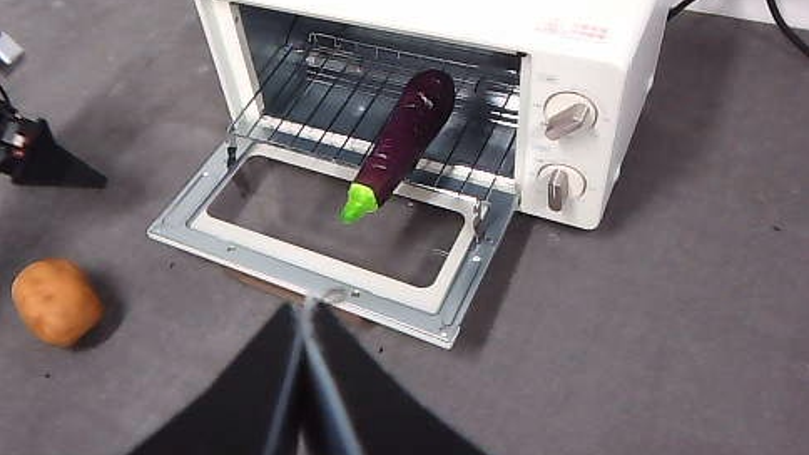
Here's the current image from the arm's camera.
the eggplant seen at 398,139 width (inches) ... 1.5
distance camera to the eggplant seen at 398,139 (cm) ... 61.5
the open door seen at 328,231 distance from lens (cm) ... 70.2
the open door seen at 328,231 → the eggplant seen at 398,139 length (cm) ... 13.2
